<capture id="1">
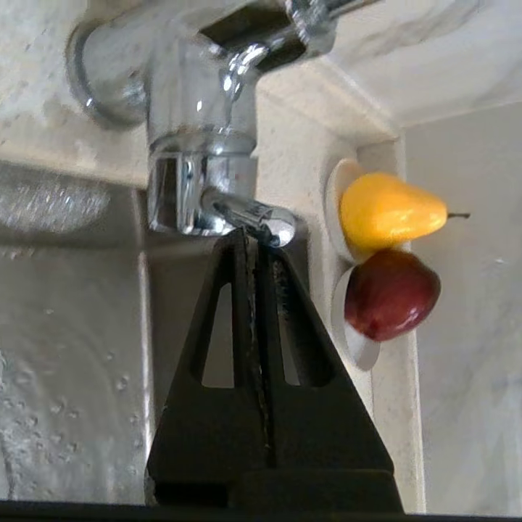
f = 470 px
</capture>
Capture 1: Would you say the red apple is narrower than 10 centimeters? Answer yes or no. Yes
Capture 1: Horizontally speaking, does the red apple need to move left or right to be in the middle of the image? left
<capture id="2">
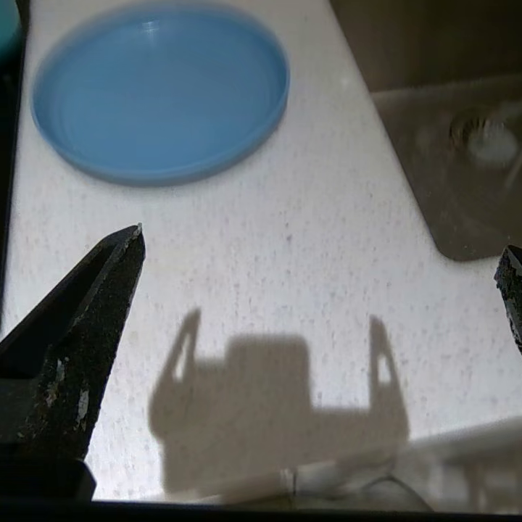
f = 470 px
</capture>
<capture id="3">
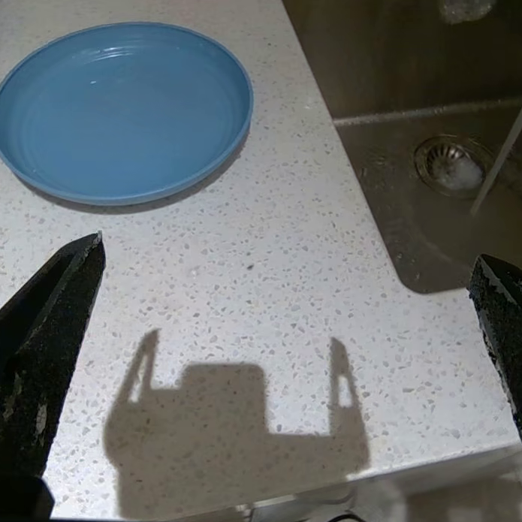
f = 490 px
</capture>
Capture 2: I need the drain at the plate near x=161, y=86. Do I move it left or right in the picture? left
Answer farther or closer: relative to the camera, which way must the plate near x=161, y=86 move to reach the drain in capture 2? farther
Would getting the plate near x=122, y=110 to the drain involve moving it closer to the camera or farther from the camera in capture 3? farther
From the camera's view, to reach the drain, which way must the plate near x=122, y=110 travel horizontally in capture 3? right
